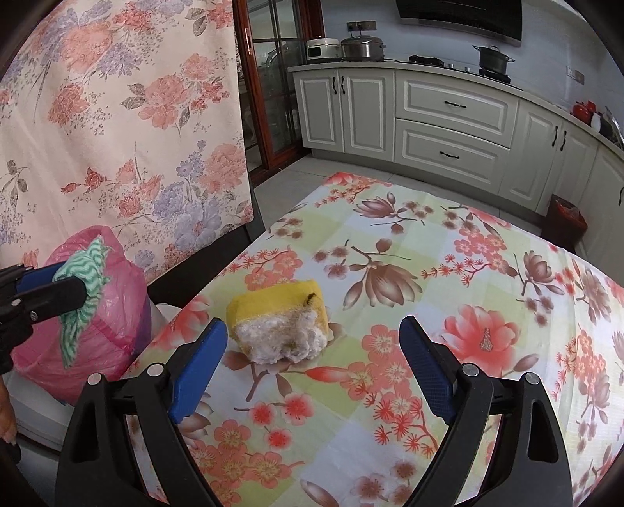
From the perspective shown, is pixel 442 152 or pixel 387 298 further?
pixel 442 152

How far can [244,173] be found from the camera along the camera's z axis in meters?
0.556

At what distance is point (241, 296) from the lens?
15.0 centimetres

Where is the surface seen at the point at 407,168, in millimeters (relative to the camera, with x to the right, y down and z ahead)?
(627, -593, 1439)

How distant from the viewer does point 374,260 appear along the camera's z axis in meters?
0.228

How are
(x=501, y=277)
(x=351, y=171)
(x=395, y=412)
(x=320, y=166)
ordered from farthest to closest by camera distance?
1. (x=320, y=166)
2. (x=351, y=171)
3. (x=501, y=277)
4. (x=395, y=412)

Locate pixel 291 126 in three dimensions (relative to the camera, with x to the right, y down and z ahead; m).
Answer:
(-0.191, -1.145, 1.867)

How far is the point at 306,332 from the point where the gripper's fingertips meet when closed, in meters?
0.024

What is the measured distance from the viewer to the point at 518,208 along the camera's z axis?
3.525 feet

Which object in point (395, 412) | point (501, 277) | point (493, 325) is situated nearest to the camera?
point (395, 412)

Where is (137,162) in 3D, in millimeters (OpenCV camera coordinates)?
(-326, -177, 331)

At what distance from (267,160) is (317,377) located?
184.0 centimetres

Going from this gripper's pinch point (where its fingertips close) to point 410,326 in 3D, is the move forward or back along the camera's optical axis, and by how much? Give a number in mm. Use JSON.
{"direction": "back", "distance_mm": 30}

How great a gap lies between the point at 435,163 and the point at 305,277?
1.437 metres

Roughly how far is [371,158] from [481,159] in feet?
2.511

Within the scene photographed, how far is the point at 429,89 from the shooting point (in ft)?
3.225

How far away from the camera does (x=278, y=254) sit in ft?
0.819

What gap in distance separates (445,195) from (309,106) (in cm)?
113.7

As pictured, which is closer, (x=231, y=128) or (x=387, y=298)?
(x=387, y=298)

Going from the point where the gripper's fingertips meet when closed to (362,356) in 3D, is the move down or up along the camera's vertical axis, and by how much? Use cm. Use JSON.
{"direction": "down", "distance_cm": 3.6}

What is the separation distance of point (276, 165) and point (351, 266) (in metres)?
1.768

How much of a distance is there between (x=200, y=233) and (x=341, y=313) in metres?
0.443

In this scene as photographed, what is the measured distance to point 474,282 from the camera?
191mm

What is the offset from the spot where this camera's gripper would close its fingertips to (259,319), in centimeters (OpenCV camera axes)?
(-3.3, 0.0, 0.8)

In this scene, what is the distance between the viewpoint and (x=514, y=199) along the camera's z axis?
1.051 meters

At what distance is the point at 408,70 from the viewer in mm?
972

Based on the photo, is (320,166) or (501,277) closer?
(501,277)
